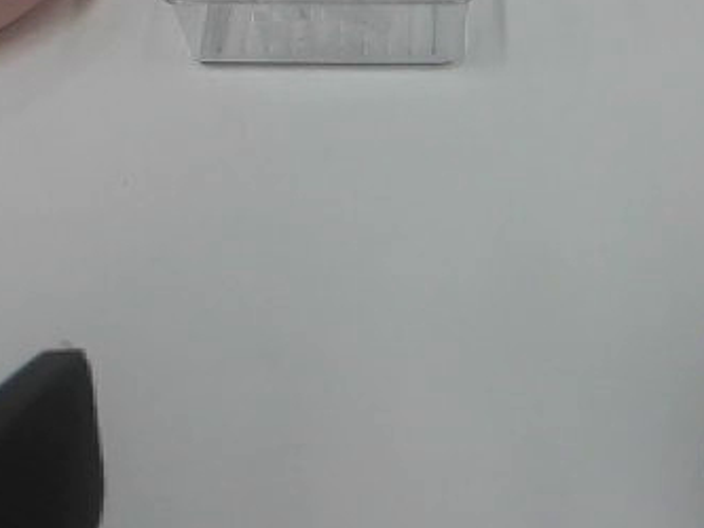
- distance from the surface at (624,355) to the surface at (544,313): 3.2 centimetres.
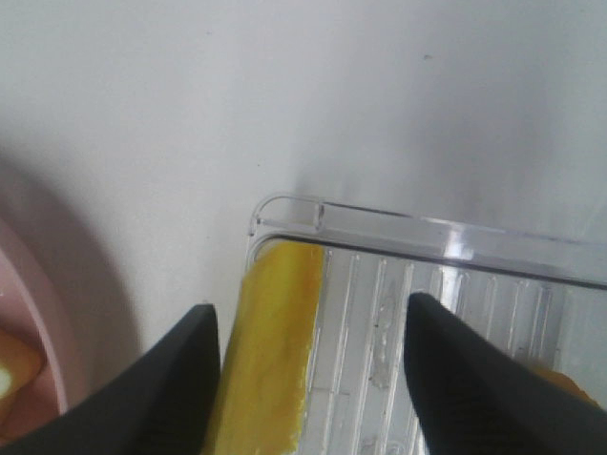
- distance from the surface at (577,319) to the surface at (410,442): 8.4 centimetres.
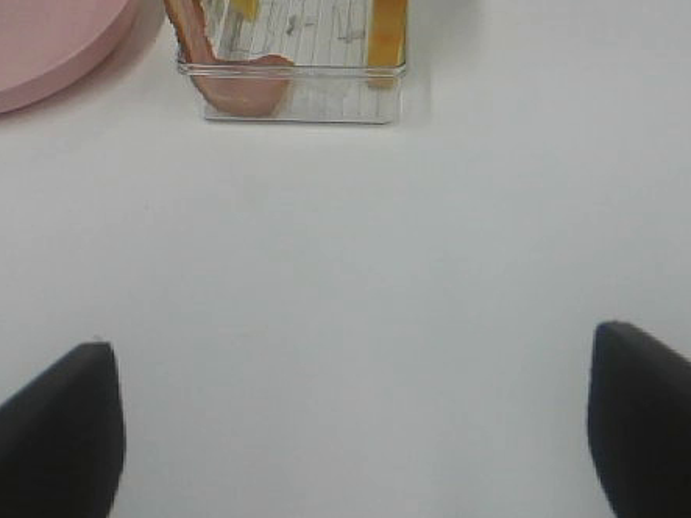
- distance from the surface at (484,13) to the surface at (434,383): 27.4 centimetres.
